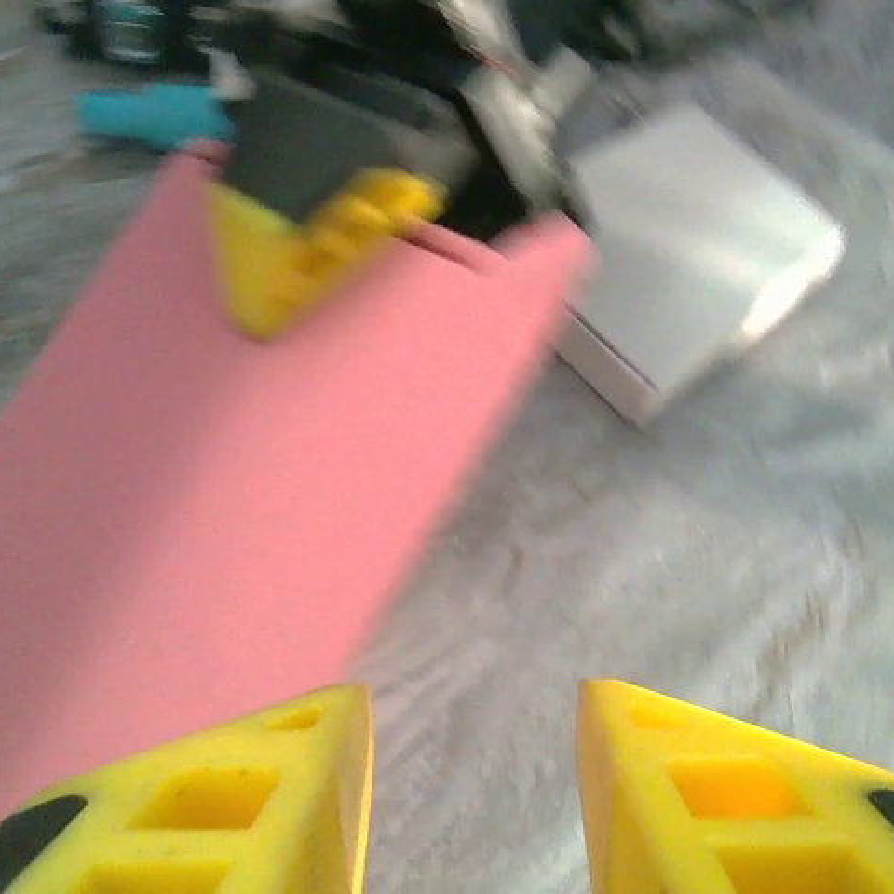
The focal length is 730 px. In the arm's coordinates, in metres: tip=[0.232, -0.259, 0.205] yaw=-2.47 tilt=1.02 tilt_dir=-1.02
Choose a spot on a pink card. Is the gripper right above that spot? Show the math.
Pink card: pixel (183, 526)
Going straight down, the gripper lands at: (362, 836)
Offset right in the image ≈ -0.058 m
Offset up in the image ≈ 0.062 m
Image right, in the arm's axes = (cos(yaw), sin(yaw)) = (cos(-2.47), sin(-2.47)) = (-0.783, -0.622)
Image up, in the arm's axes = (-sin(yaw), cos(yaw)) = (0.622, -0.783)
Move = offset right × image right + offset up × image up = -0.058 × (-0.783, -0.622) + 0.062 × (0.622, -0.783) = (0.084, -0.012) m
Goal = tip + move = (0.232, -0.259) + (0.084, -0.012) = (0.316, -0.271) m
Length of the move = √(0.084² + (-0.012)²) = 0.085 m
Lined up (within 0.02 m)? 0.085 ≥ 0.02, so no
